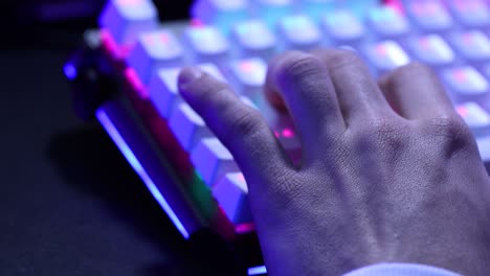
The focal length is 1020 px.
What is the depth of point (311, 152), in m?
0.326
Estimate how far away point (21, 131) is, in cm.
37.0
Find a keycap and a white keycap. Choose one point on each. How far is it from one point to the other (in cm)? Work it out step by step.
Keycap: at (170, 88), depth: about 34.6 cm
White keycap: at (155, 53), depth: about 35.5 cm
Difference across the image: about 1.4 cm
Depth difference = 35.5 - 34.6 = 0.9 cm
Distance = sqrt(difference across the image^2 + depth difference^2) = sqrt(1.4^2 + 0.9^2) = 1.7 cm
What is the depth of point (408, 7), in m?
0.402
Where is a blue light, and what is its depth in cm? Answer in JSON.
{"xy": [138, 168], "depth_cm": 34.4}
